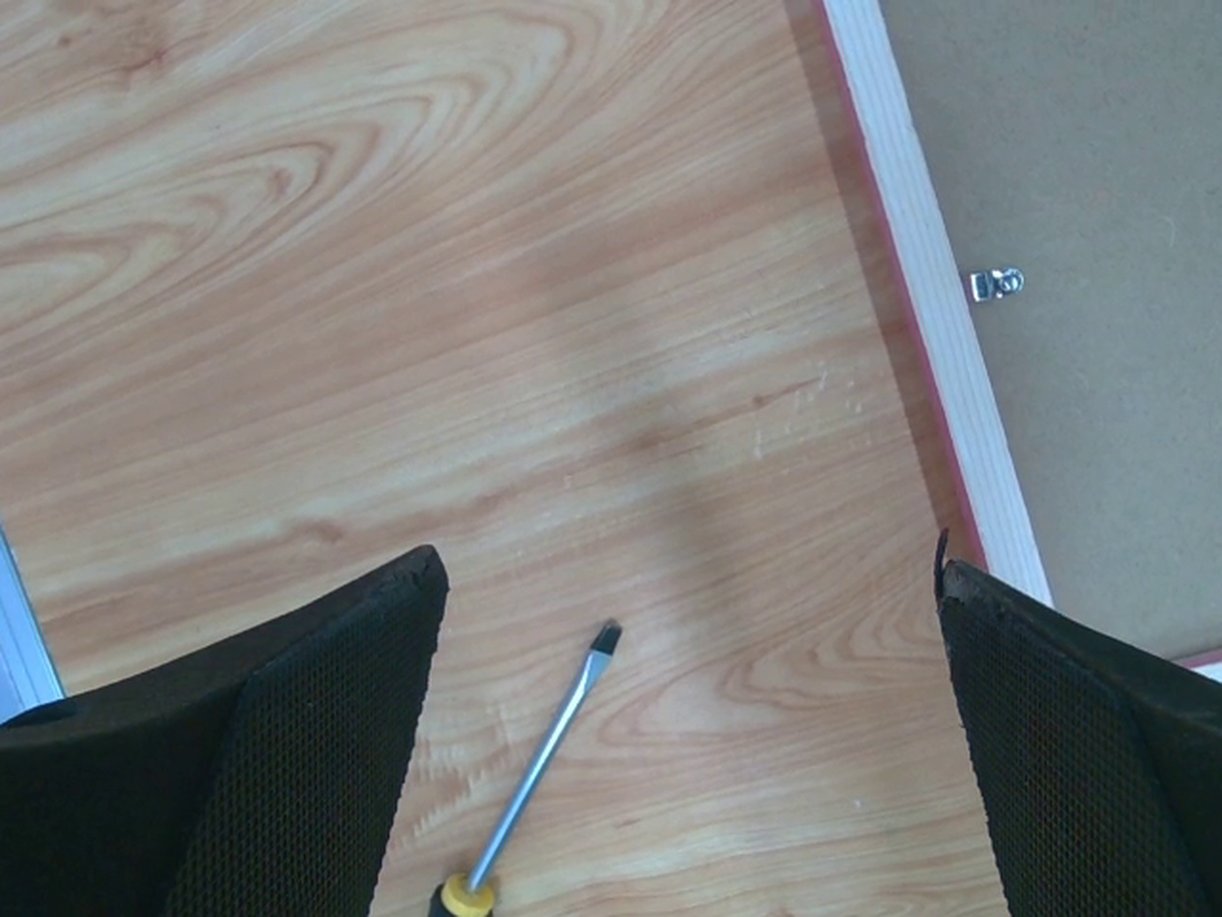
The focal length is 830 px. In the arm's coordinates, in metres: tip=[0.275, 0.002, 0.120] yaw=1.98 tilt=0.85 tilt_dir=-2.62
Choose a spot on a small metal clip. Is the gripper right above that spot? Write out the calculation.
Small metal clip: at (993, 285)
Spot straight below the gripper: (732, 517)
Gap right in the picture ≈ 0.075 m
Gap up in the picture ≈ 0.071 m
Picture right, in the arm's axes = (cos(yaw), sin(yaw)) = (cos(1.98), sin(1.98)) = (-0.398, 0.917)
Picture up, in the arm's axes = (-sin(yaw), cos(yaw)) = (-0.917, -0.398)
Move = gap right · picture right + gap up · picture up = 0.075 · (-0.398, 0.917) + 0.071 · (-0.917, -0.398) = (-0.095, 0.041) m
New position = tip + move = (0.275, 0.002) + (-0.095, 0.041) = (0.180, 0.043) m
Distance to move = √((-0.095)² + 0.041²) = 0.103 m
Lined up (within 0.02 m)? 0.103 ≥ 0.02, so no
